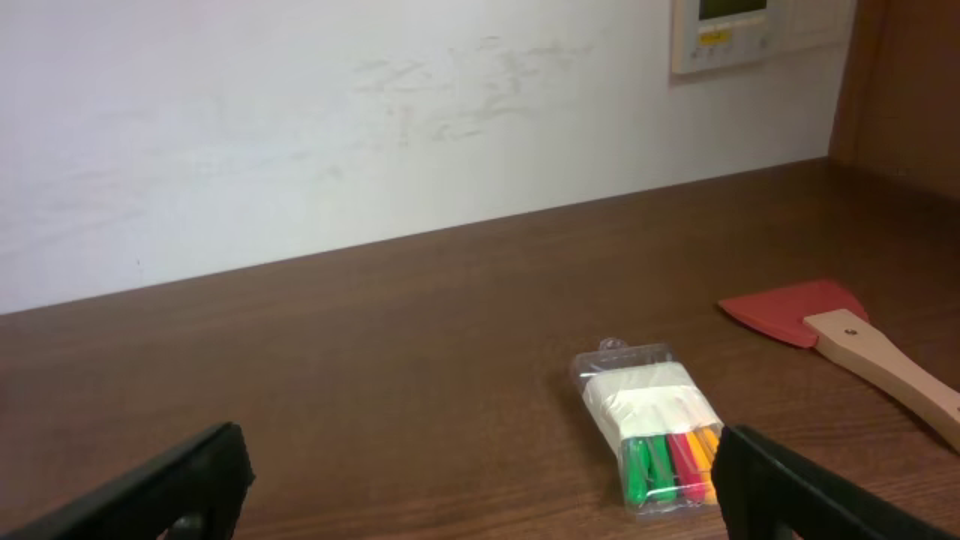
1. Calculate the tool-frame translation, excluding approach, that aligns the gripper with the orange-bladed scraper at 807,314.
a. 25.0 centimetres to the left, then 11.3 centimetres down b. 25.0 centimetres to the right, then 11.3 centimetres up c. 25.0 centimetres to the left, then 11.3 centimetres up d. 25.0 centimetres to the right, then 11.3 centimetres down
d
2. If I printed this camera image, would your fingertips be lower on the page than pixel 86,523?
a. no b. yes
a
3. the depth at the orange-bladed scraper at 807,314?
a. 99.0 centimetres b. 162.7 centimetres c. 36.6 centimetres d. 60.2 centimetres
c
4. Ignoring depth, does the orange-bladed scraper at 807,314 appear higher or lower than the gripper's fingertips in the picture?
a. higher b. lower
a
